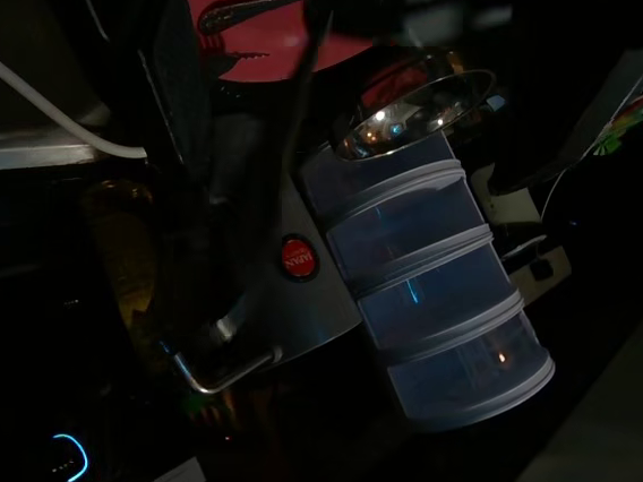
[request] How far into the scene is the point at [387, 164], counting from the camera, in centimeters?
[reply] 60.0 centimeters
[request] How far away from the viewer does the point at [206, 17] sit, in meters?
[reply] 0.277 meters
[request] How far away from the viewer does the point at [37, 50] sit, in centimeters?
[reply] 39.3 centimeters
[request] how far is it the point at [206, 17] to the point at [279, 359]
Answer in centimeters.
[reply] 27.3 centimeters
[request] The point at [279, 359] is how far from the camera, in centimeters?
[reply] 39.7 centimeters
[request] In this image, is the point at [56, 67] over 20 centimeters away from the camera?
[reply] Yes
